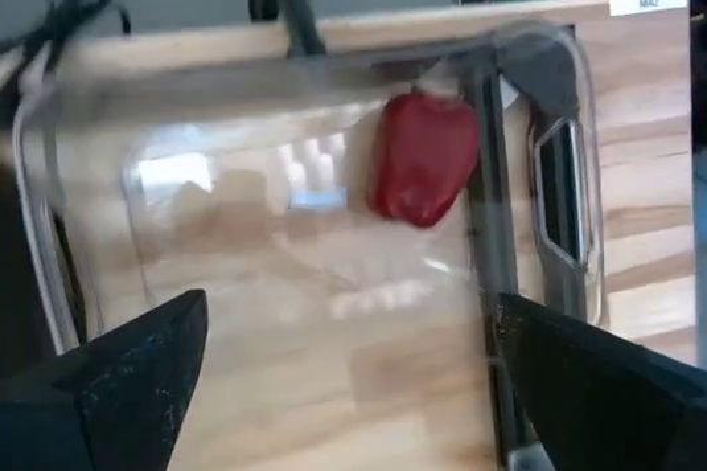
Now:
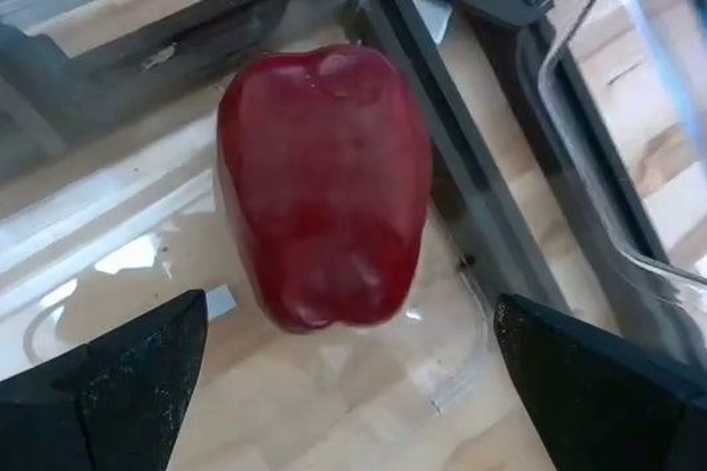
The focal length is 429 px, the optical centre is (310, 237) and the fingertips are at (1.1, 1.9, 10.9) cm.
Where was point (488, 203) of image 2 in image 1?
[496, 209]
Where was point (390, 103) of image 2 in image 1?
[466, 131]
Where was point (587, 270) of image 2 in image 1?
[538, 265]
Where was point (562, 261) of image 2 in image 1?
[526, 257]
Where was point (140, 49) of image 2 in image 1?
[359, 63]
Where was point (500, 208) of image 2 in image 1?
[501, 212]
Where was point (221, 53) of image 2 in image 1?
[393, 75]
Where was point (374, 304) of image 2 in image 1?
[423, 217]
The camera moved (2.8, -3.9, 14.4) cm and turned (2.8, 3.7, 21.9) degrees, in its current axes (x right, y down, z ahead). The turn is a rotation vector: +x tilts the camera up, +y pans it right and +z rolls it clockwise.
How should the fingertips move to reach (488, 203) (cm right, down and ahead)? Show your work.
Same point in image 1: (496, 209)
Lens distortion: small
With the camera's turn undone = (496, 209) rotated by (-2.8, -3.7, -21.9) degrees = (445, 170)
Disparity in x = 445 - 488 = -43 px
Pixels from centre = 445 - 310 = 135 px
Depth = (focal length * move right - pixels from centre * move ahead) / disparity = (429 * 2.8 - 135 * 14.4) / (-43) = (1201.2 - 1944) / (-43) = -742.8 / (-43) = 17.3 cm
Right of the camera = (x - centre x) * depth / focal length = (488 - 310) * 17.3 / 429 = 7.2 cm
Down from the camera = (y - centre y) * depth / focal length = (203 - 237) * 17.3 / 429 = -1.4 cm
From the fingertips = (right, down, depth) - fingertips = (7.2, -1.4, 17.3) - (1.1, 1.9, 10.9) = (6.1, -3.3, 6.4) cm
Would the fingertips close on that exact spot? no
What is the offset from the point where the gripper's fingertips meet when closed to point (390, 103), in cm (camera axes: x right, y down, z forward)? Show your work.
Same point in image 1: (466, 131)
Lens distortion: small
With the camera's turn undone = (466, 131) rotated by (-2.8, -3.7, -21.9) degrees = (389, 111)
Disparity in y = 111 - 103 = 8 px, too small to triangulate
Depth by eye: about 12.1 cm
Right of the camera = (x - centre x) * depth / focal length = (390 - 310) * 12.1 / 429 = 2.3 cm
Down from the camera = (y - centre y) * depth / focal length = (103 - 237) * 12.1 / 429 = -3.8 cm
From the fingertips = (right, down, depth) - fingertips = (2.3, -3.8, 12.1) - (1.1, 1.9, 10.9) = (1.2, -5.7, 1.2) cm
Would the fingertips close on that exact spot? no
